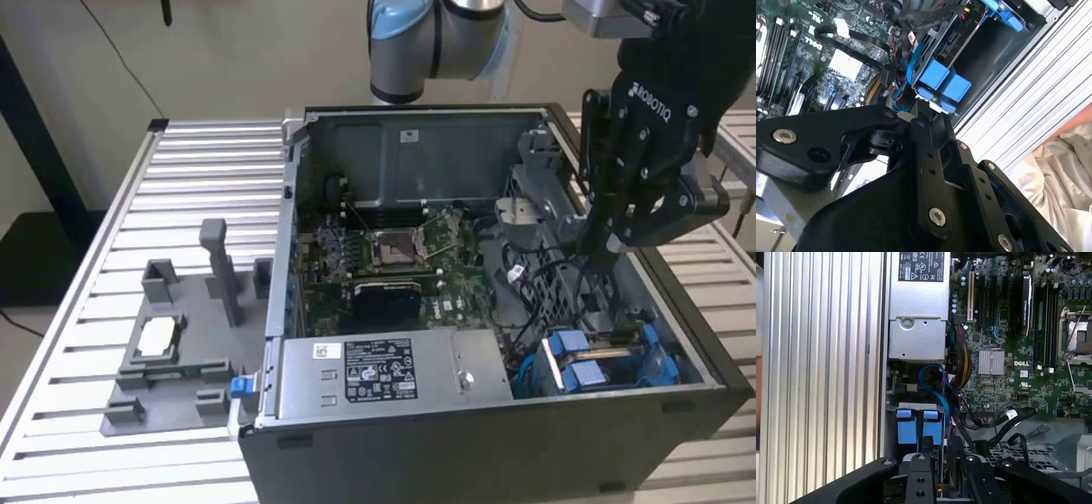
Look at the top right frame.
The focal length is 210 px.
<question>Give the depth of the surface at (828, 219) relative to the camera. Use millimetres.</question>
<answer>56</answer>
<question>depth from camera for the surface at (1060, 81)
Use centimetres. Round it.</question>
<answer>40</answer>
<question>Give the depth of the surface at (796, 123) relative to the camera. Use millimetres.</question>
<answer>73</answer>
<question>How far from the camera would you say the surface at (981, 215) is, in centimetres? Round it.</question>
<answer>7</answer>
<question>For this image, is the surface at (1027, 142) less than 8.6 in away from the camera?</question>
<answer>no</answer>
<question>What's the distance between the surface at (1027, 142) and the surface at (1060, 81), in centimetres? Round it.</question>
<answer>15</answer>
